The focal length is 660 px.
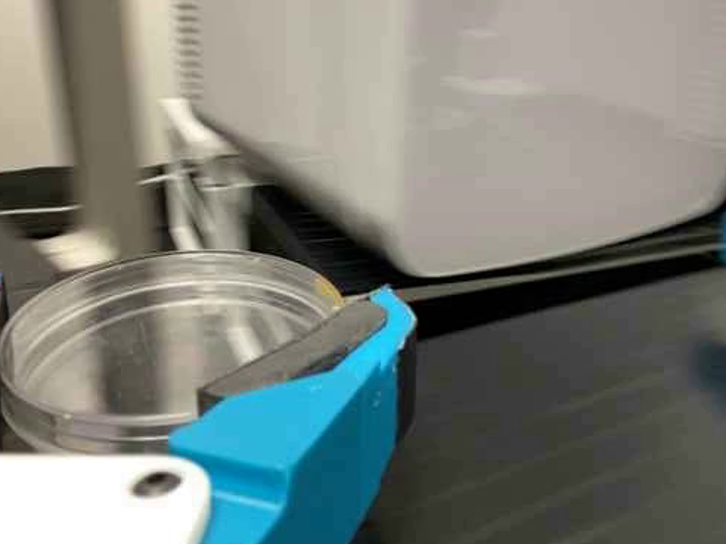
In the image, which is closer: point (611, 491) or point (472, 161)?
point (611, 491)

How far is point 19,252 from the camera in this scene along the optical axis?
0.900ft

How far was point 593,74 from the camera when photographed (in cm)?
30.4

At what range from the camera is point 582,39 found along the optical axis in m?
0.291

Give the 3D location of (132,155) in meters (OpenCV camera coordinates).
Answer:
(-0.102, -0.052, 0.295)

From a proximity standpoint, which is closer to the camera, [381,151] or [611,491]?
[611,491]

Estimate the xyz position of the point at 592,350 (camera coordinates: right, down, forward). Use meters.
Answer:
(0.094, 0.032, 0.273)

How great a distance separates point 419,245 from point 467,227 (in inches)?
1.06

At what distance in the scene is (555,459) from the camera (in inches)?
8.38

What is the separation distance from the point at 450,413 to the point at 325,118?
14.8 cm

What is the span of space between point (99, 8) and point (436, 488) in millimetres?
221

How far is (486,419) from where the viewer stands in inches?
9.06

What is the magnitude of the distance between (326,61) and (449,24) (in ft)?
0.209

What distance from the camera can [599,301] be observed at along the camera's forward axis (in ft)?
1.034

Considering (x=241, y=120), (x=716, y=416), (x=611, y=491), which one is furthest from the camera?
(x=241, y=120)

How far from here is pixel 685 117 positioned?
0.354 m

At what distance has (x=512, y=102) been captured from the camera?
28.6 cm

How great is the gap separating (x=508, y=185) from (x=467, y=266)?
4.2 cm

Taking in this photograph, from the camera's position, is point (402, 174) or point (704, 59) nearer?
point (402, 174)

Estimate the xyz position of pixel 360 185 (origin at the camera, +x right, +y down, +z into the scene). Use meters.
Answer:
(-0.001, -0.038, 0.290)

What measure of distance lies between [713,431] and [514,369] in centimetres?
7.0

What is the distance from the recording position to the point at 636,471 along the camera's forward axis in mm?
209

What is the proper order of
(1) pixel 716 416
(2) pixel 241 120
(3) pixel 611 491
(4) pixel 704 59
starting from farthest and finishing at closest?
(2) pixel 241 120
(4) pixel 704 59
(1) pixel 716 416
(3) pixel 611 491
